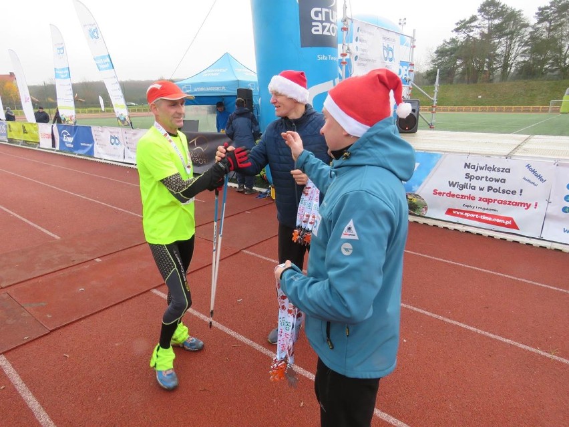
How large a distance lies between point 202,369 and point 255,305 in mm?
1092

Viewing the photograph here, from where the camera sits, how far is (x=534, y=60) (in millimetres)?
46500

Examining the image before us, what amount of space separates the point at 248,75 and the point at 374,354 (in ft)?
40.0

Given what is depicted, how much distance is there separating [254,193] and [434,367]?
255 inches

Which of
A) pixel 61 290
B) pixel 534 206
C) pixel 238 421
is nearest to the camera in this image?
pixel 238 421

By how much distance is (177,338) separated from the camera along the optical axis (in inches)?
128

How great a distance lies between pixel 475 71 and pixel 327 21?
54760mm

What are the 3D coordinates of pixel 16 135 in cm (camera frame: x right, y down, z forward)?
(-1497, -433, 1917)

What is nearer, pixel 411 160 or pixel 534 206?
pixel 411 160

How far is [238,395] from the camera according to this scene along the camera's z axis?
9.12 ft

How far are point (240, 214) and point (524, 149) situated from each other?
7999 millimetres

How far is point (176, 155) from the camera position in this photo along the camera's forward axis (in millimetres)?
2539

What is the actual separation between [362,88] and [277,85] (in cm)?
152

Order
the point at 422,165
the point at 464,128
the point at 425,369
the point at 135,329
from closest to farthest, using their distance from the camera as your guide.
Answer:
the point at 425,369
the point at 135,329
the point at 422,165
the point at 464,128

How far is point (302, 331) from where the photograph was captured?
3.65 metres

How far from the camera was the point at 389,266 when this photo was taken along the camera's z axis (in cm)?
132

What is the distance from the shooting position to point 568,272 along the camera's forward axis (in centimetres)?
475

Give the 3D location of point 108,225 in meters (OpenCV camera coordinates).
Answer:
(-3.41, 0.23, 6.66)

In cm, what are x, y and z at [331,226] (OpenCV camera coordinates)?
(18, 5, 130)

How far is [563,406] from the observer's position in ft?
8.76

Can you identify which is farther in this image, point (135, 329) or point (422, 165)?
point (422, 165)

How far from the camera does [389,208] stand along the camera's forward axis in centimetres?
116

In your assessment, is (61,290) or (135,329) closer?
(135,329)
